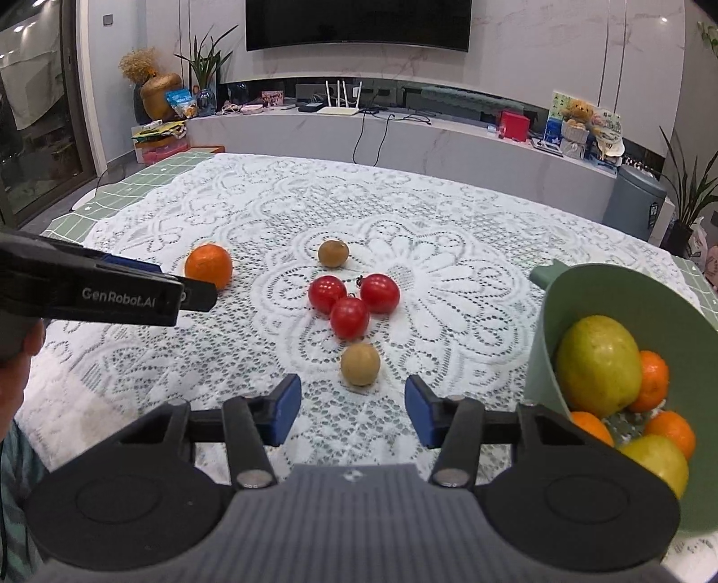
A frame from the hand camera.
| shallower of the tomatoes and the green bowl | The green bowl |
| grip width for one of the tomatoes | 1.1 inches |
